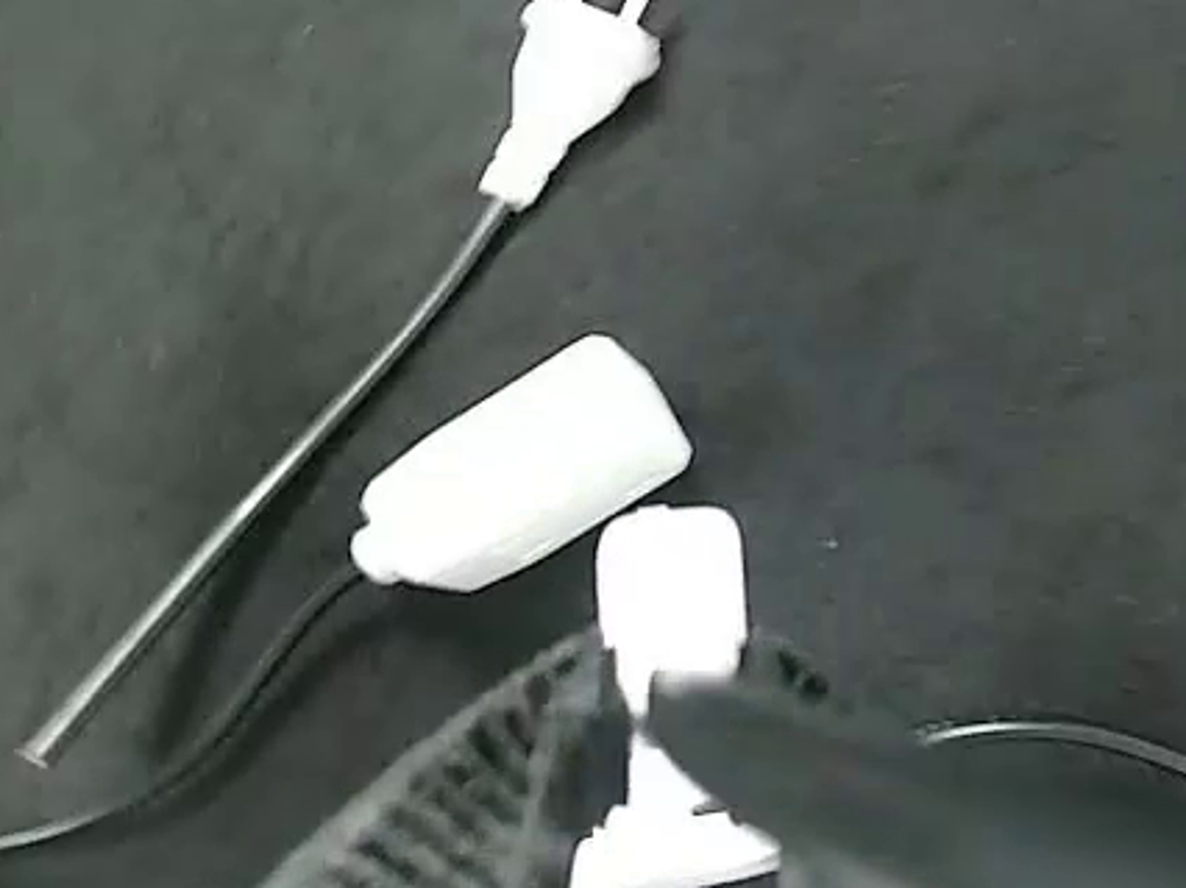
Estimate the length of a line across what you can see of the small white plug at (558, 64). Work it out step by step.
Actual span ≈ 2.1 cm
Edge pixels: (527, 35), (611, 113)
Span in the image = √((611 - 527)² + (113 - 35)²) = 115 px
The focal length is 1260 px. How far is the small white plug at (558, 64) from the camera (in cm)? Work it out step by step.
Depth = focal length · actual span / span in the image = 1260 · 2.1 / 115 = 23.0 cm
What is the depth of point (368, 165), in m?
0.245
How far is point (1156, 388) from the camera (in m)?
0.219
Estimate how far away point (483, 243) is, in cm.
23.5
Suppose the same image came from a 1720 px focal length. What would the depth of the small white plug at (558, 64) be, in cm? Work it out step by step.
Depth = focal length · actual span / span in the image = 1720 · 2.1 / 115 = 31.4 cm
